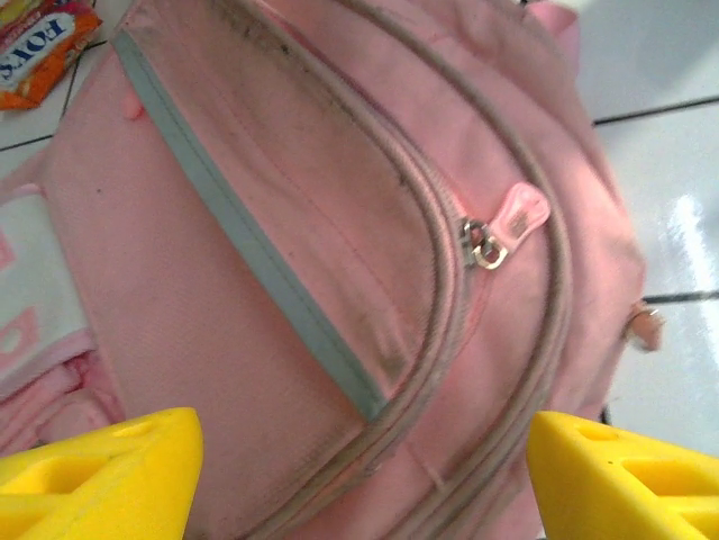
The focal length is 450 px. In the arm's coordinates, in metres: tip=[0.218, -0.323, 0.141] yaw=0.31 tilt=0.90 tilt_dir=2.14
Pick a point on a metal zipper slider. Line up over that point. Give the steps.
Metal zipper slider: pixel (488, 244)
Where the gripper would land: (449, 448)
Offset right in the picture ≈ 0.030 m
Offset up in the picture ≈ 0.057 m
Picture right, in the arm's axes = (cos(yaw), sin(yaw)) = (cos(0.31), sin(0.31)) = (0.952, 0.305)
Picture up, in the arm's axes = (-sin(yaw), cos(yaw)) = (-0.305, 0.952)
Move = offset right × picture right + offset up × picture up = 0.030 × (0.952, 0.305) + 0.057 × (-0.305, 0.952) = (0.011, 0.063) m
Target = tip + move = (0.218, -0.323) + (0.011, 0.063) = (0.229, -0.260) m
Distance to move = √(0.011² + 0.063²) = 0.064 m
Lined up before moving (within 0.02 m)? 0.064 ≥ 0.02, so no
